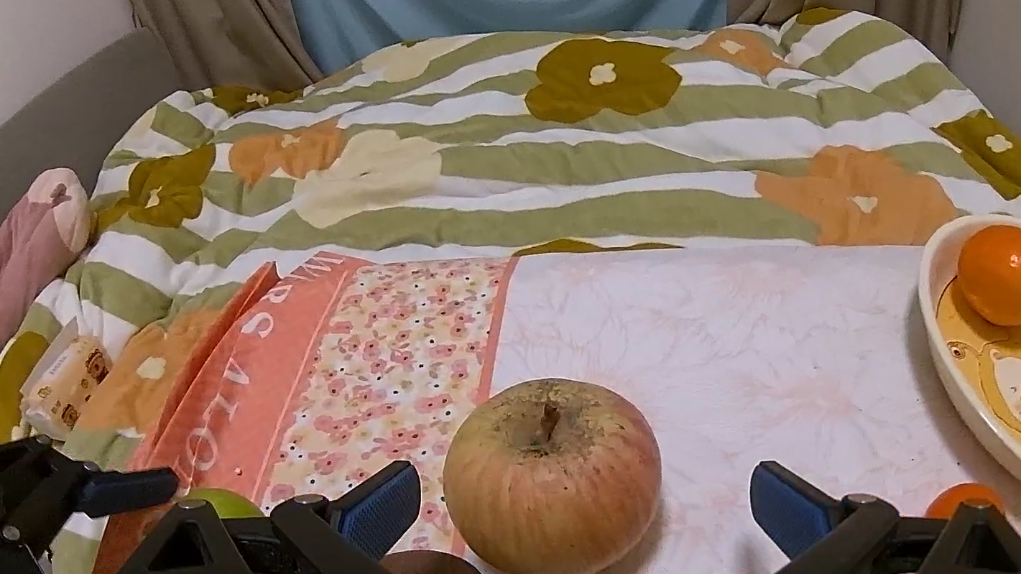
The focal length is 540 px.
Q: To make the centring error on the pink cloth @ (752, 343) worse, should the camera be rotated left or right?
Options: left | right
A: left
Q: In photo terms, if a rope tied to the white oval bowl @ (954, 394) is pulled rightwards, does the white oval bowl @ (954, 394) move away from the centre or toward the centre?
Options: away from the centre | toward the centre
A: away from the centre
